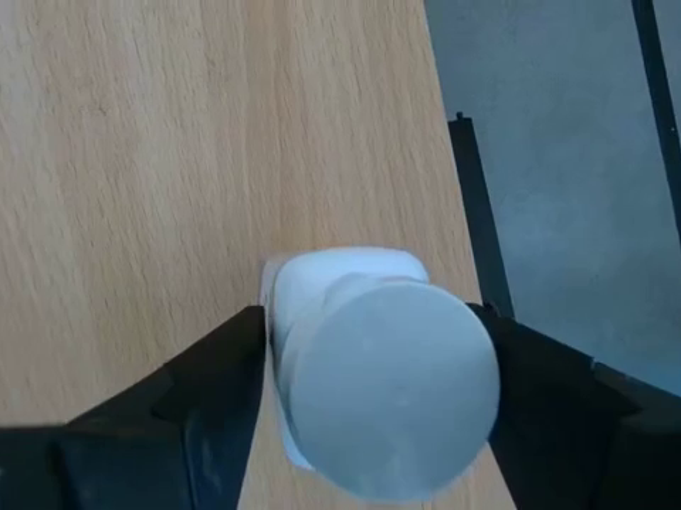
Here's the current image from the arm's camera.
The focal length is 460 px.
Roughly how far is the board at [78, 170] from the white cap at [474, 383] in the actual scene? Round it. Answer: 0.13 m
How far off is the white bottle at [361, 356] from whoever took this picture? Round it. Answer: 0.08 m
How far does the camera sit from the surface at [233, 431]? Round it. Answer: 0.08 m
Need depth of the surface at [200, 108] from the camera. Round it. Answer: 0.15 m
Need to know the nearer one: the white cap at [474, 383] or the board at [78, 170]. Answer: The white cap
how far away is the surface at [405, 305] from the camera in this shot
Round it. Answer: 0.08 m
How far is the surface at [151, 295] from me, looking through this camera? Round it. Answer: 0.14 m
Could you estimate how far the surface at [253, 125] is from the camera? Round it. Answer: 0.15 m
